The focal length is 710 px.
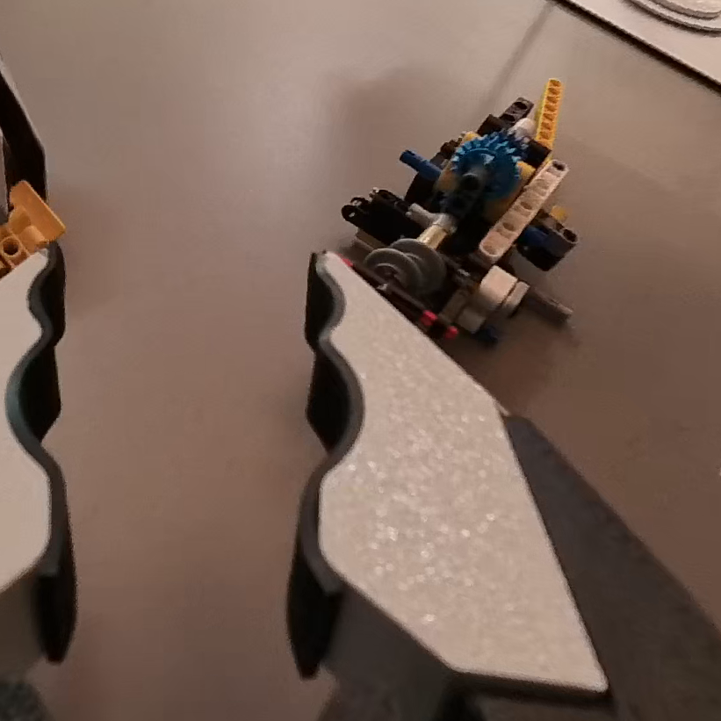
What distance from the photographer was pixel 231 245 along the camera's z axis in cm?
25.4

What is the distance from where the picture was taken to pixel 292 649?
176 millimetres

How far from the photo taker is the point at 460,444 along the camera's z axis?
0.09 metres

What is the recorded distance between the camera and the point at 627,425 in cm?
26.9

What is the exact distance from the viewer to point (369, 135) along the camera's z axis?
12.88 inches

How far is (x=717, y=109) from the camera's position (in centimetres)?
45.9

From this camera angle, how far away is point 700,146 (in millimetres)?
422

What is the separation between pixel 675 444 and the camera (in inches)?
10.72
